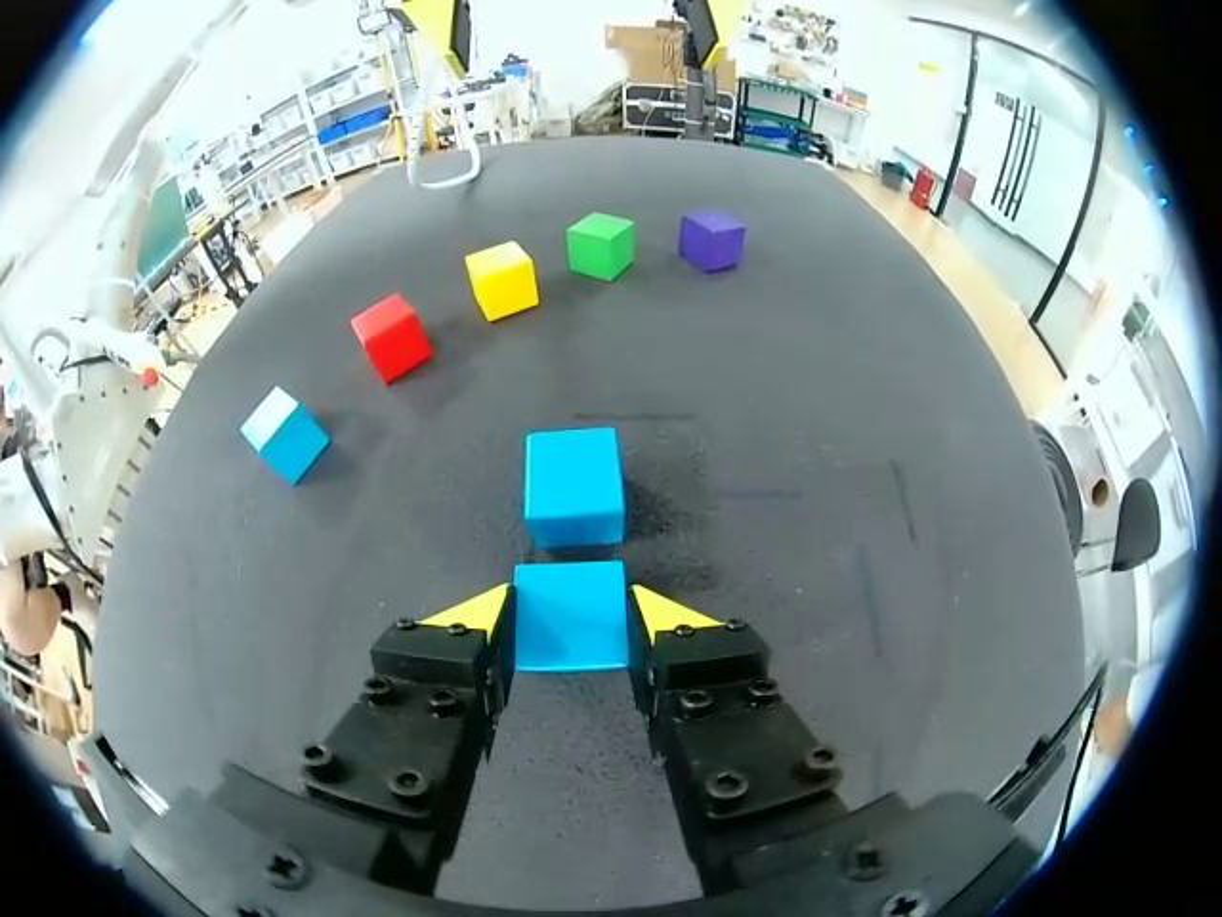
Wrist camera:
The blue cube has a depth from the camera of 5 in.
